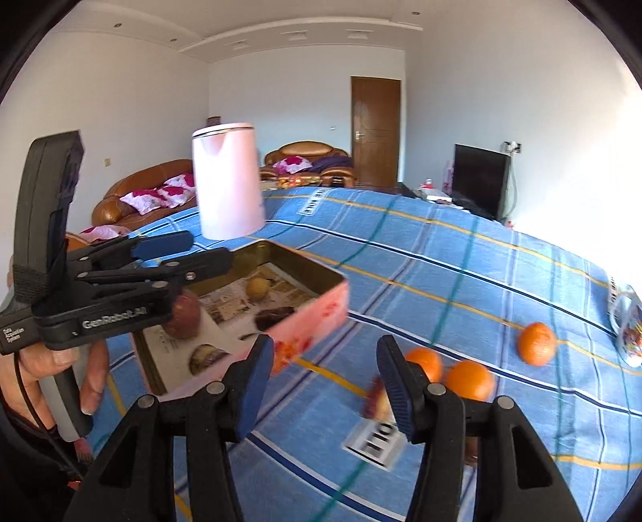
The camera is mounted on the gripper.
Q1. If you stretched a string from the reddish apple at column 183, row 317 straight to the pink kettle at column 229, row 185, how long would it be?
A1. approx. 27.9 centimetres

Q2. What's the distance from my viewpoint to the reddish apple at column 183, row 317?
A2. approx. 20.9 centimetres

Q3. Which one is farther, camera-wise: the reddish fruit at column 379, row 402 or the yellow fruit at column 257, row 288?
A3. the yellow fruit

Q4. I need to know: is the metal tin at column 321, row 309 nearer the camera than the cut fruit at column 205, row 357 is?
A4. no

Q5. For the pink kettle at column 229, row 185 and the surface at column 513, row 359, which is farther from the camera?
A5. the pink kettle at column 229, row 185

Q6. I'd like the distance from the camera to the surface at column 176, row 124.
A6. approx. 274.0 centimetres

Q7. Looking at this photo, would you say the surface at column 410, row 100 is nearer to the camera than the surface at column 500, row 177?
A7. no

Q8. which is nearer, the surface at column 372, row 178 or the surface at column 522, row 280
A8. the surface at column 522, row 280

